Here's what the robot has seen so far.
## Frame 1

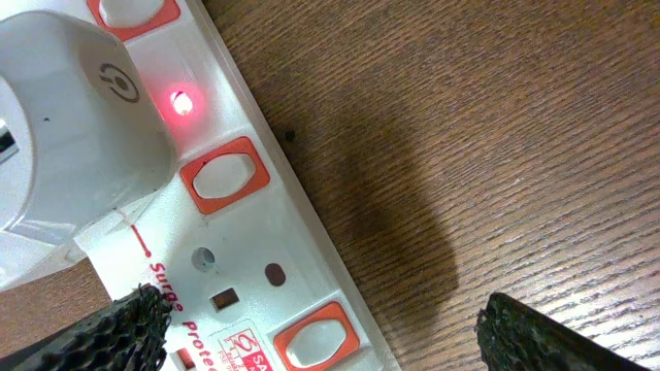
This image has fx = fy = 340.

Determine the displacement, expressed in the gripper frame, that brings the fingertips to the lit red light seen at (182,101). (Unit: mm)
41 to the left, 53 up, 23 forward
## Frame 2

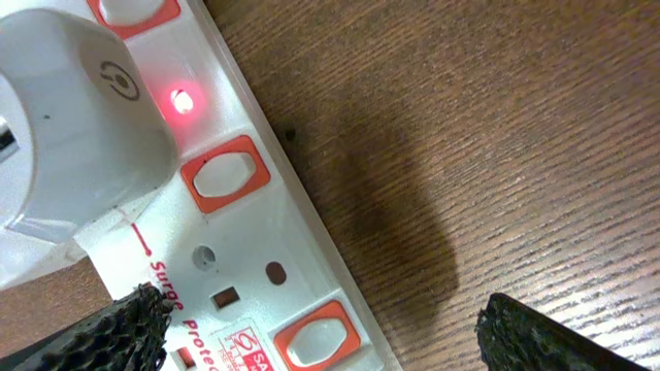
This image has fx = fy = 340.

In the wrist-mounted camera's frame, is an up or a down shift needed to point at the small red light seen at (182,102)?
up
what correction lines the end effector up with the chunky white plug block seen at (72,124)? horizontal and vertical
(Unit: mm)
49 to the left, 55 up
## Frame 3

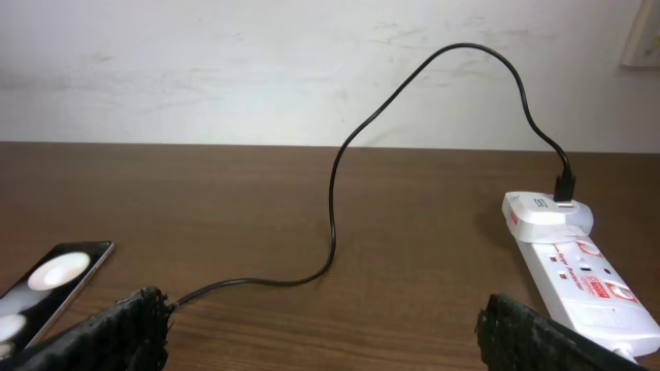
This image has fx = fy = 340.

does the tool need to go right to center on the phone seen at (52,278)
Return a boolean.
False
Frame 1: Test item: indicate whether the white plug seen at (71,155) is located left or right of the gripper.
left
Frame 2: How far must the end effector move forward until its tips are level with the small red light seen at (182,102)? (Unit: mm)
23
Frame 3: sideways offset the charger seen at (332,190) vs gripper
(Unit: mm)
5 to the right
